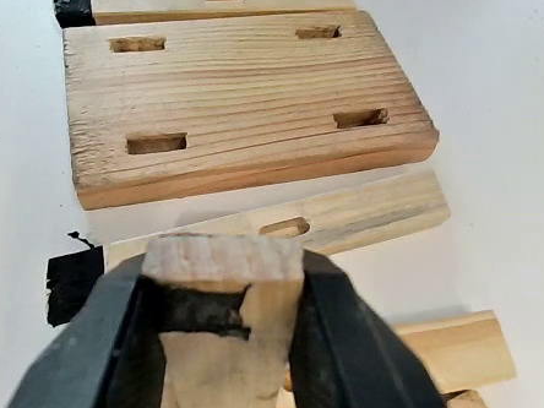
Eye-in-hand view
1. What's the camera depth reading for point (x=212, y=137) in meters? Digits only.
0.225
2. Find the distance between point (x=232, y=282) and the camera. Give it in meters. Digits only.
0.072
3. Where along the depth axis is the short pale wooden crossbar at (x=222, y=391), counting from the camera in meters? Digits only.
0.090
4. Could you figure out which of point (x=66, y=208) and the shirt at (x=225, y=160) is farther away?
No shirt visible.
